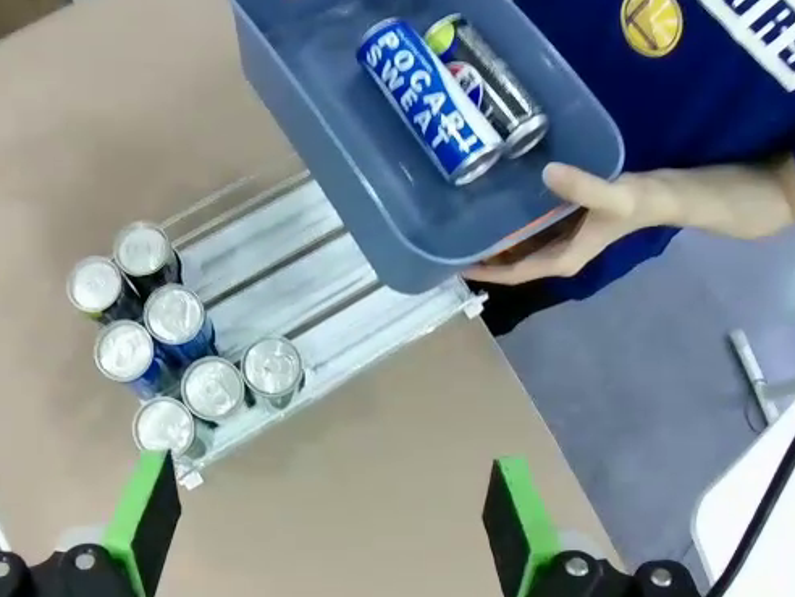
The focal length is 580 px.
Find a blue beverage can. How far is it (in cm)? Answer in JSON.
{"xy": [176, 316], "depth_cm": 48.9}
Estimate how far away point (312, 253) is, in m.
0.659
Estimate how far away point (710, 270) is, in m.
1.702
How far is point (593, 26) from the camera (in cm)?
45.1
